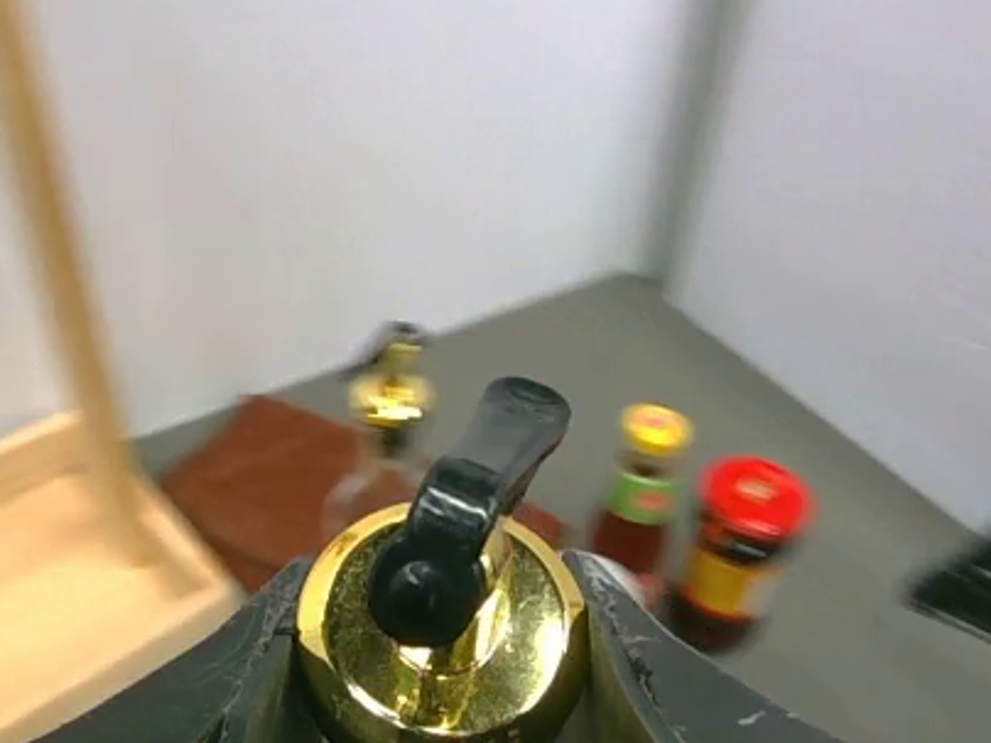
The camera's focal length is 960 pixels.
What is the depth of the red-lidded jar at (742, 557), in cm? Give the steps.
Physical span ~ 6.0 cm
Edge pixels: (696, 542), (782, 570)
Span in pixels = sqrt((782 - 696)**2 + (570 - 542)**2) = 90 px
Depth = focal length * physical span / span in pixels = 960 * 6.0 / 90 = 64.0 cm
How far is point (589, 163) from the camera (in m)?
0.909
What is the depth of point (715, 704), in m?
0.088
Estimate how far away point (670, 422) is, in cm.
56.1
